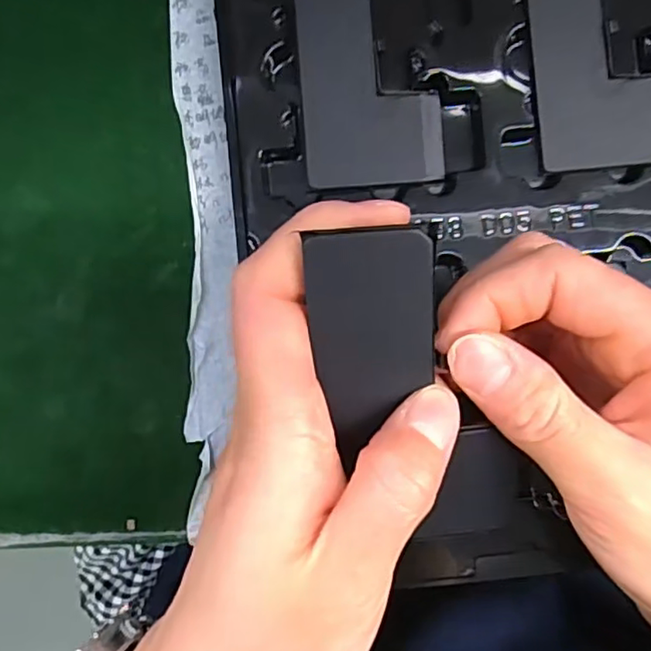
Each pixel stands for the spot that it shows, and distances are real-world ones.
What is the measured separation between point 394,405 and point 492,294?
0.129ft

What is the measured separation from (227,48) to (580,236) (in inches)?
6.63

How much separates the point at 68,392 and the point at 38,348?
0.025 metres

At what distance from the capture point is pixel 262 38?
0.251 m

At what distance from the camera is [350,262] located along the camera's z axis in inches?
5.87

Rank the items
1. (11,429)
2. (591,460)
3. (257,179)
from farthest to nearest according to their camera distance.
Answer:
(11,429) > (257,179) > (591,460)

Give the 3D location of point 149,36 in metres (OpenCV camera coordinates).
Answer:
(-0.083, -0.137, 0.291)

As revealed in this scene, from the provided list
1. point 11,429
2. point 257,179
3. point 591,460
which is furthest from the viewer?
point 11,429

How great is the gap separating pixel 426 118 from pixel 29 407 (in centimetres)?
22.3

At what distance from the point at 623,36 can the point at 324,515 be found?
0.237m

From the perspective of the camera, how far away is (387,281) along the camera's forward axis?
15.2 cm

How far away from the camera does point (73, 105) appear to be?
296 millimetres

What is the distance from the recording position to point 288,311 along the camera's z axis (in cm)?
15.2

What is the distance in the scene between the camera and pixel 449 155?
26.1cm

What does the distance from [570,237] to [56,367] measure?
0.238 meters

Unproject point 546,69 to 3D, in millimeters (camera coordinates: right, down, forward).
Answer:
(94, -109, 255)

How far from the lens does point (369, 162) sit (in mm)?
260

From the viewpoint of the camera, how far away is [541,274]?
6.20 inches

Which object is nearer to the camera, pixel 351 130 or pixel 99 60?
pixel 351 130

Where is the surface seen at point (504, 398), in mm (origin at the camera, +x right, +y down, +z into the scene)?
(47, 19, 158)

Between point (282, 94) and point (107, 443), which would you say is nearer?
point (282, 94)

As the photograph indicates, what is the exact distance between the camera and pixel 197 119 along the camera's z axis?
0.292 metres

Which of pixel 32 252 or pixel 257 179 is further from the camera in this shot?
pixel 32 252
